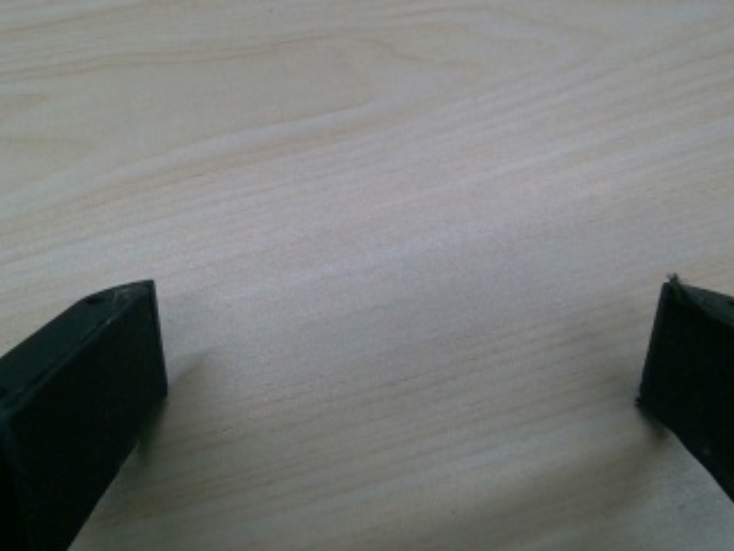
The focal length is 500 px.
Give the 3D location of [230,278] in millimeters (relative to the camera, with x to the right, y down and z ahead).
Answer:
(-30, 1, 108)

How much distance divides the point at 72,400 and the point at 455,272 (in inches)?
2.97

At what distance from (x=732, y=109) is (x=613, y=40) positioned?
3.7cm

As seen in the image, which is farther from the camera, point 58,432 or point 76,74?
point 76,74

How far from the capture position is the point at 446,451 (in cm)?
9.2

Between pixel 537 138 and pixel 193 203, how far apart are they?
0.284 feet

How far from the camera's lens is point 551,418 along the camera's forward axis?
9.5cm

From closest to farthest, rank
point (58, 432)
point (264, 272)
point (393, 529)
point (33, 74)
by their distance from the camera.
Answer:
point (58, 432)
point (393, 529)
point (264, 272)
point (33, 74)

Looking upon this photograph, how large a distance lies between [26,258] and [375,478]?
9.1 centimetres

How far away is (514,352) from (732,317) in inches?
1.56

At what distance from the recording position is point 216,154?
0.407ft

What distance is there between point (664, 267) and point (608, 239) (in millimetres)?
13

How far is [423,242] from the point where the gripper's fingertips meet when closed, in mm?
16

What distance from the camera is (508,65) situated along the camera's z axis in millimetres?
139

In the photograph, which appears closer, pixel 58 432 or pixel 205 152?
pixel 58 432

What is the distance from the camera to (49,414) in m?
0.06

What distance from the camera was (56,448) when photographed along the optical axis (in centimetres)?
6.1

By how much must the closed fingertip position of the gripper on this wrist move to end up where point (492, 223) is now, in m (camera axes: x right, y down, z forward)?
(0.021, -0.019, 0.001)

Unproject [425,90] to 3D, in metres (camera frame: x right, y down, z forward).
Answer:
(0.016, -0.050, 0.134)

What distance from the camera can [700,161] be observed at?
12.3cm

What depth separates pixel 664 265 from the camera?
0.11m

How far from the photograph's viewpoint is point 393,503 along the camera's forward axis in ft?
0.29

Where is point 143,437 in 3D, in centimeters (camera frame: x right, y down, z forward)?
(-4.2, 3.1, 9.3)

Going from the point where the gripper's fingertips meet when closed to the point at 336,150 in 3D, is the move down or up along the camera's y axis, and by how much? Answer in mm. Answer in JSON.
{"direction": "up", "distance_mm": 39}

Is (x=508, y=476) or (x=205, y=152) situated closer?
(x=508, y=476)

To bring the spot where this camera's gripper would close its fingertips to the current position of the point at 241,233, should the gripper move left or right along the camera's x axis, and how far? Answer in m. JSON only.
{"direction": "left", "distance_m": 0.036}

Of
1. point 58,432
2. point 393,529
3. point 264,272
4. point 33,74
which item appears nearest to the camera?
point 58,432
